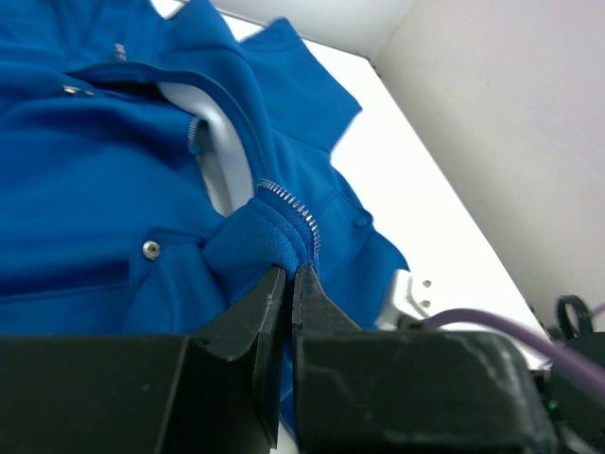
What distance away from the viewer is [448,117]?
79.1 cm

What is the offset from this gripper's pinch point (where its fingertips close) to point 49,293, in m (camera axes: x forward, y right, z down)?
(0.095, -0.165, 0.025)

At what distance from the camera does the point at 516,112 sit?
0.692m

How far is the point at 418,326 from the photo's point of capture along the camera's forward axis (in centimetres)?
20.5

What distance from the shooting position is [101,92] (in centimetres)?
33.2

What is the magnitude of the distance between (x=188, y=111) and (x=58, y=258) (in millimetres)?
184

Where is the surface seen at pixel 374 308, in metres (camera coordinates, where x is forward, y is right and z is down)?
(0.376, 0.071, 0.078)

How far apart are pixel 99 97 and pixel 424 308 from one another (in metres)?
0.322

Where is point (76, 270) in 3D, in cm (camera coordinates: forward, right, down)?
(25.7, -16.1, 2.7)

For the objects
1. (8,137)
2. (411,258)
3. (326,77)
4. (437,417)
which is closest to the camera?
(437,417)

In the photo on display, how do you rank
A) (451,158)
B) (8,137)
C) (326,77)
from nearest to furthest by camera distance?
1. (8,137)
2. (326,77)
3. (451,158)

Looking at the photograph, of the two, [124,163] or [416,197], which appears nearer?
[124,163]

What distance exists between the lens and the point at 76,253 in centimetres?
26.2

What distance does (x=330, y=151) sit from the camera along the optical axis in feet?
1.681

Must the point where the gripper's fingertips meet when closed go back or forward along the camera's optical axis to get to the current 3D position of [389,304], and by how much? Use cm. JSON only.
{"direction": "forward", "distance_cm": 6.7}

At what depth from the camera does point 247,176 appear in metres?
0.358

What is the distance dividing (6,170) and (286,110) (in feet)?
1.045

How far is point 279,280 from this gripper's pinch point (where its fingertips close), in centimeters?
2.9

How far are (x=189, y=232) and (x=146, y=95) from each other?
0.518ft

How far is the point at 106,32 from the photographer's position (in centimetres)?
38.0

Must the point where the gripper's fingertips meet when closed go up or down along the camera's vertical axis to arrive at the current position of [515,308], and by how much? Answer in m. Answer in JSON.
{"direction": "down", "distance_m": 0.111}

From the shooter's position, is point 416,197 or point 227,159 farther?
point 416,197

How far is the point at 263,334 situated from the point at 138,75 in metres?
0.343

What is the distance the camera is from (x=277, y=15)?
68.5 cm

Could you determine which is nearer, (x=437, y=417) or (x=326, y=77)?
(x=437, y=417)

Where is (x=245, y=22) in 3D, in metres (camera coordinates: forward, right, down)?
(0.630, -0.103, -0.361)

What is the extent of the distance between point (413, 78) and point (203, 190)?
2.166 feet
